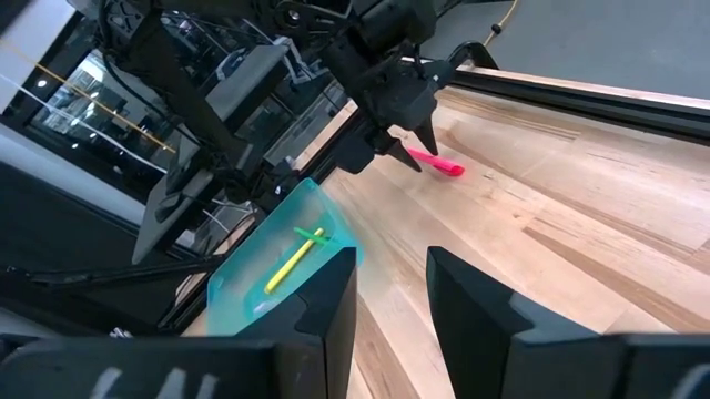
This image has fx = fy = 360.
**I need to know if the point at x=195, y=200 is closer than 2000 mm to the camera.
(A) No
(B) Yes**
(B) Yes

**Determine whether the point at x=94, y=152 is positioned at a distance of less than 4700 mm from the camera.
(A) Yes
(B) No**
(A) Yes

**Which one's nearer, the point at x=79, y=22 or the point at x=351, y=290?
(A) the point at x=351, y=290
(B) the point at x=79, y=22**
(A) the point at x=351, y=290

**How far away does the point at x=242, y=165 sit from the point where this was shot?
(A) 1260 mm
(B) 629 mm**
(B) 629 mm

**Checking: how far is the point at x=403, y=53 from my camera right now?
(A) 424 mm
(B) 1985 mm
(C) 4295 mm
(D) 917 mm**
(A) 424 mm

**From the viewpoint of this shot, is the point at x=581, y=194 under 180 mm away?
(A) No
(B) Yes**
(A) No

